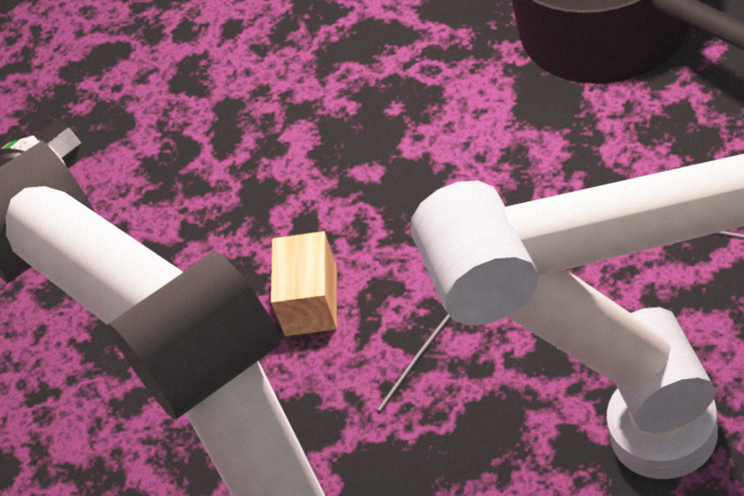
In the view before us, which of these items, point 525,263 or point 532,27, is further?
point 532,27

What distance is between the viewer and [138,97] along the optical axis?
1.708 metres

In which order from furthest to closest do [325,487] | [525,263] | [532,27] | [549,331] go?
[532,27] → [325,487] → [549,331] → [525,263]

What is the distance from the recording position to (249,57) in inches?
67.38

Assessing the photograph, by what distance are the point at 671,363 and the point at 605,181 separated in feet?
1.019

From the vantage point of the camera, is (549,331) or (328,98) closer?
(549,331)

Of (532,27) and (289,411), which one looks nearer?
(289,411)

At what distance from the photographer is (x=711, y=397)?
127.3cm

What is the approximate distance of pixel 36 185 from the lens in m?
1.095

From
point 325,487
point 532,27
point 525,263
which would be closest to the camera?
point 525,263

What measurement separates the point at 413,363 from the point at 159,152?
1.218 feet

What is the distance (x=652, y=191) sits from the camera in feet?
3.774

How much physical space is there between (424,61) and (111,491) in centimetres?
52.0

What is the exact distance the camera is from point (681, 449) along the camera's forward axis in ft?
4.290

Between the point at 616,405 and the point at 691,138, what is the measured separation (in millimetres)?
310

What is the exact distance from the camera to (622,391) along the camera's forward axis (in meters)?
1.276

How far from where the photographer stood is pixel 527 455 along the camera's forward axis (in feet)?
4.499

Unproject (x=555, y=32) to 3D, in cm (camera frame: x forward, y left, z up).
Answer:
(156.2, -16.6, 19.5)

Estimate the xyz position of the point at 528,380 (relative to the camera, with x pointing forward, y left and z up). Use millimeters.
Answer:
(1415, -128, -108)

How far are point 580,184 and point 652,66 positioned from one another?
148 mm

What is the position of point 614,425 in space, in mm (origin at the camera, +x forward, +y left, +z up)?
(1332, -187, -137)

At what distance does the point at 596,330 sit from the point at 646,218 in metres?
0.093

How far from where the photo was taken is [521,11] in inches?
62.31
